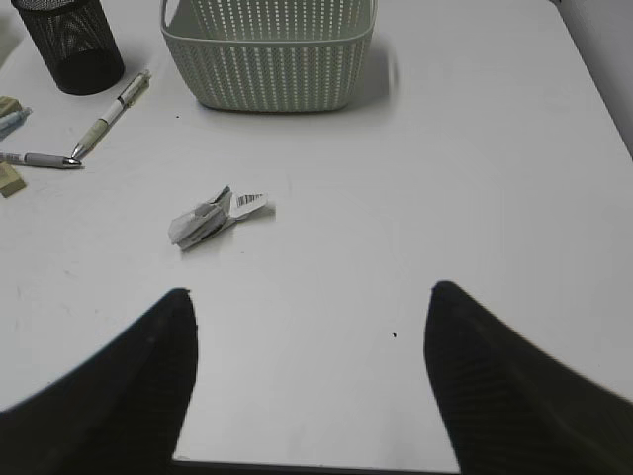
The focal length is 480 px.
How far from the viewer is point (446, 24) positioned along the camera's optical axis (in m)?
0.610

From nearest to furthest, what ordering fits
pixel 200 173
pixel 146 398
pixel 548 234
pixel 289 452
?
pixel 146 398 < pixel 289 452 < pixel 548 234 < pixel 200 173

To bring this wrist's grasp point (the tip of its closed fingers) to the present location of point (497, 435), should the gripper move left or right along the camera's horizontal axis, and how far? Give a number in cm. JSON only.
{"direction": "right", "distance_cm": 3.1}

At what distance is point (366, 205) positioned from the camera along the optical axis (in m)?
0.433

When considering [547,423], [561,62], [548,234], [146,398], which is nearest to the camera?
[547,423]

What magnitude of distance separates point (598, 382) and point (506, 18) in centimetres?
46.1

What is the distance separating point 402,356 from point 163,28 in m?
0.362

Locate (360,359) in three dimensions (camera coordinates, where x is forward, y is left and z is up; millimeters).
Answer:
(344, -30, -99)

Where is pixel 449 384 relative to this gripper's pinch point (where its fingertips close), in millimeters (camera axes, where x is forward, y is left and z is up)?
(-16, -29, -10)

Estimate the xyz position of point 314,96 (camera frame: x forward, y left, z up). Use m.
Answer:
(0.490, 0.005, 0.124)

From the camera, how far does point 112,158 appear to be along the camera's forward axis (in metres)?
0.481

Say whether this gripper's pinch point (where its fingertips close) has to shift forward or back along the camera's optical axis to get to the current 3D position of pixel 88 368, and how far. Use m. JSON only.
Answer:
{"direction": "back", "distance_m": 0.039}

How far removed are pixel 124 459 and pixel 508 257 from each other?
1.202 ft

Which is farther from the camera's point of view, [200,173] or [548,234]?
[200,173]

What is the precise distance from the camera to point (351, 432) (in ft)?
1.033

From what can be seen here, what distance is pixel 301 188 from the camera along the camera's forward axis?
0.449m

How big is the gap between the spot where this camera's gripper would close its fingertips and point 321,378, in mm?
232

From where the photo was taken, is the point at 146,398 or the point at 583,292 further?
the point at 583,292

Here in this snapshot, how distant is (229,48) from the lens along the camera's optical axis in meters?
0.445

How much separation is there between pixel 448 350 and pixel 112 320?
0.328 metres

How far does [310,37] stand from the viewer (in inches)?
22.90

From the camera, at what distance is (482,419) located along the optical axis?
0.089 metres

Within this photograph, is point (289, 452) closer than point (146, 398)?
No

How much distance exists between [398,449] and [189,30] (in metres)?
0.448

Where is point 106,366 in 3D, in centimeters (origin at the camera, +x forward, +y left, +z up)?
(8.2, 3.6, -2.5)

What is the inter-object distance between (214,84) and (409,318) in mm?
296

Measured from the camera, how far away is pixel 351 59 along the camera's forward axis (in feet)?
1.500
